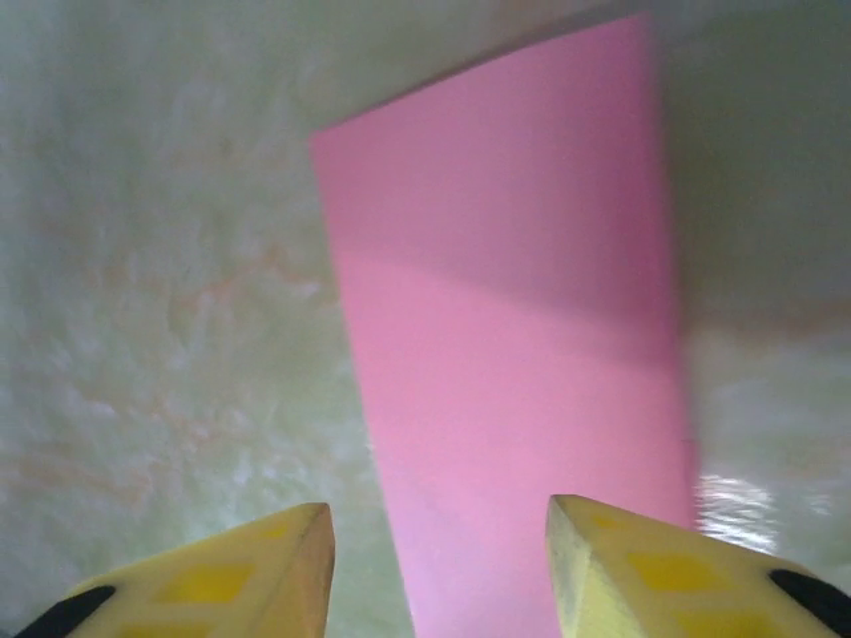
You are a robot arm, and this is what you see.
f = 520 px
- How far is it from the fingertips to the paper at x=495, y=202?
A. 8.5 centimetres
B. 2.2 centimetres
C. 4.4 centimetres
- A
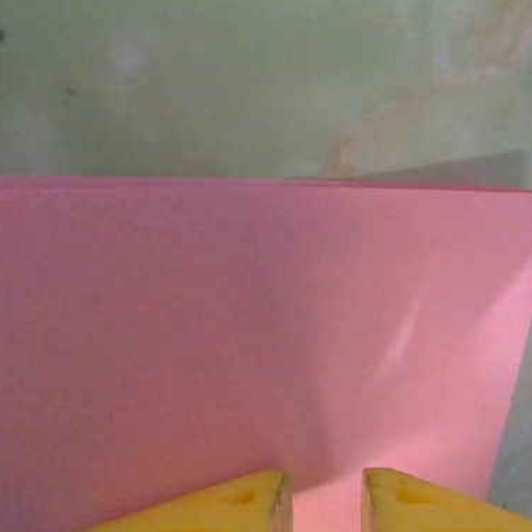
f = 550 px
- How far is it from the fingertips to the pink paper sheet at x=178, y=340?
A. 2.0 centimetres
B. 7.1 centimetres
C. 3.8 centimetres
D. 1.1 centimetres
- C
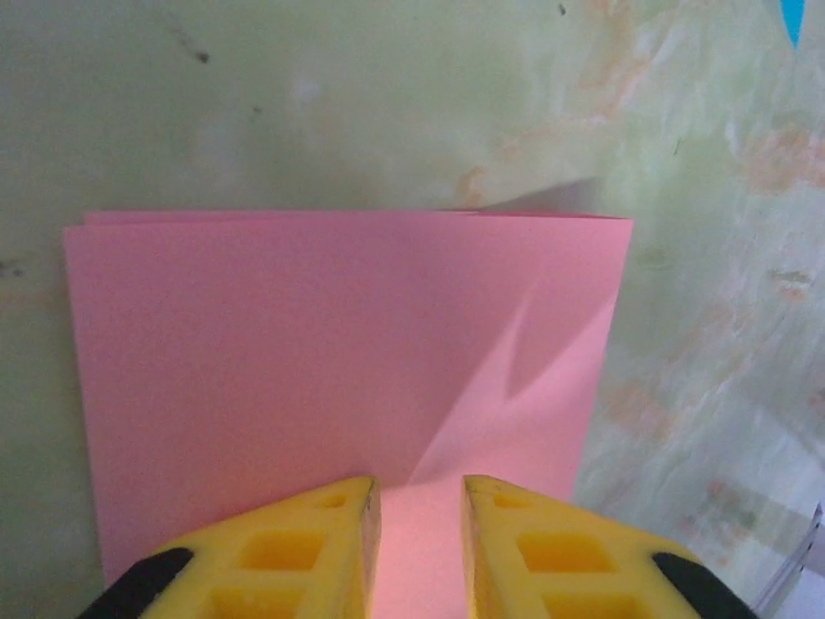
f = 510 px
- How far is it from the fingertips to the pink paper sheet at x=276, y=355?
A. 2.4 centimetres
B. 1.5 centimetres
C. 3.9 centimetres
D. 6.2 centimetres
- C
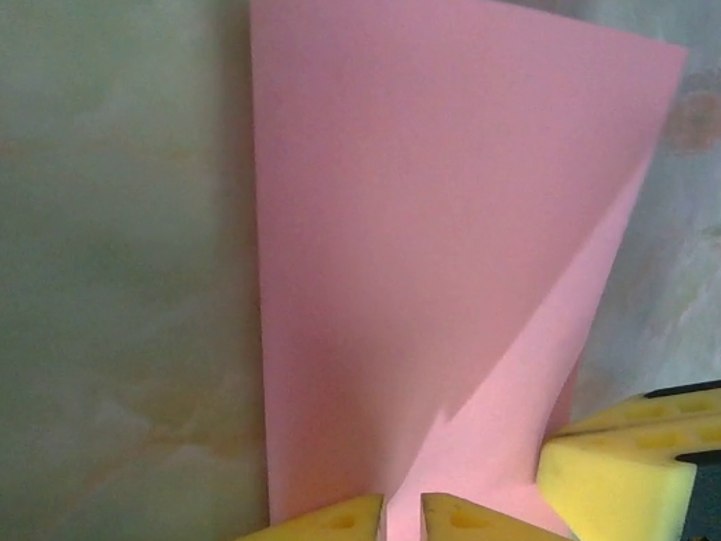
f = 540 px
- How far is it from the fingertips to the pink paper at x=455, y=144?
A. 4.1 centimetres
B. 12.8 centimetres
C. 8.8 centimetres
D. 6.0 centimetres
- D
